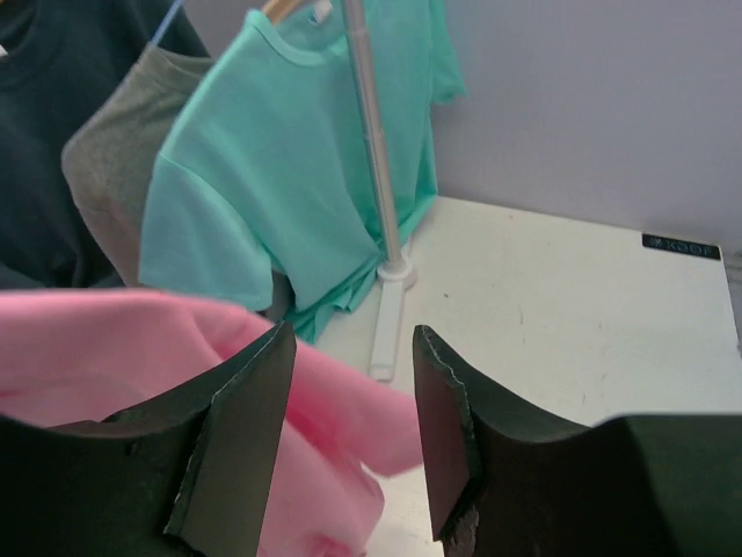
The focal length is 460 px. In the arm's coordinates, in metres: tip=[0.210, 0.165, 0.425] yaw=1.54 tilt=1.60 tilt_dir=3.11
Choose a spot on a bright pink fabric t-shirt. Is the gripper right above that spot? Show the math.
Bright pink fabric t-shirt: at (86, 354)
Spot straight below the gripper: below the picture
Offset right in the picture ≈ -0.084 m
Offset up in the picture ≈ -0.009 m (measured in the arm's xy plane; from this camera angle, the point appears above the landing spot)
Picture right, in the arm's axes = (cos(yaw), sin(yaw)) = (cos(1.54), sin(1.54)) = (0.031, 1.000)
Picture up, in the arm's axes = (-sin(yaw), cos(yaw)) = (-1.000, 0.031)
Move = offset right * picture right + offset up * picture up = -0.084 * (0.031, 1.000) + (-0.009) * (-1.000, 0.031) = (0.006, -0.084) m
Target = tip + move = (0.210, 0.165) + (0.006, -0.084) = (0.216, 0.081) m
Distance to move = sqrt(0.006^2 + (-0.084)^2) = 0.084 m
Lined up (within 0.02 m)? 0.084 >= 0.02, so no
